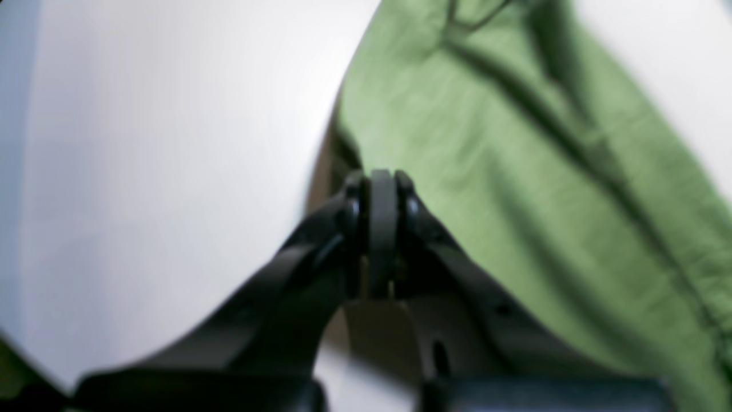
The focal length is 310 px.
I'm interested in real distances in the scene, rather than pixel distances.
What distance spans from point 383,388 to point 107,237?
18.4cm

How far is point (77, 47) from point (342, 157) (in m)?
0.17

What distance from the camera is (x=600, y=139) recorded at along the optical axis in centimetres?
25.8

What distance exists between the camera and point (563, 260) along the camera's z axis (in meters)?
0.23

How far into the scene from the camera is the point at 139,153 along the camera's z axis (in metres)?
0.18

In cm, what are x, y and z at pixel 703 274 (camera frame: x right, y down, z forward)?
(28.4, 5.6, 26.1)

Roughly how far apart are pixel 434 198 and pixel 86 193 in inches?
8.20

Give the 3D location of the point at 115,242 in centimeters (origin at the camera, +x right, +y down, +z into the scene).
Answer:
(-14.3, 1.9, 17.1)

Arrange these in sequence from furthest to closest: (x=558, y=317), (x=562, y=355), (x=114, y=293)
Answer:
(x=558, y=317), (x=114, y=293), (x=562, y=355)

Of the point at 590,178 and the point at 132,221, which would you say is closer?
the point at 132,221

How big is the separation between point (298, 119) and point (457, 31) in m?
0.15

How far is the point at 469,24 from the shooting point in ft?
0.82

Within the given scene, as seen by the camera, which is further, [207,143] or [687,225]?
[687,225]

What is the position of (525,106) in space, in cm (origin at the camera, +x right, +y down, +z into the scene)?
(12.5, -8.4, 25.1)

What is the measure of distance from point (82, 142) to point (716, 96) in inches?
20.66

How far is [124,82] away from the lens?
0.18 metres

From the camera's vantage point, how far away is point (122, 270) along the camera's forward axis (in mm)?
170

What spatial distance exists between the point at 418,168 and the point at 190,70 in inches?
6.32

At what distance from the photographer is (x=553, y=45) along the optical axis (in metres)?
0.27

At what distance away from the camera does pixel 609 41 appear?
0.28 metres

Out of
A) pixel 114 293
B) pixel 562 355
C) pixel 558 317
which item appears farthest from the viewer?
pixel 558 317

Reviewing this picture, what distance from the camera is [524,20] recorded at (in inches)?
10.40
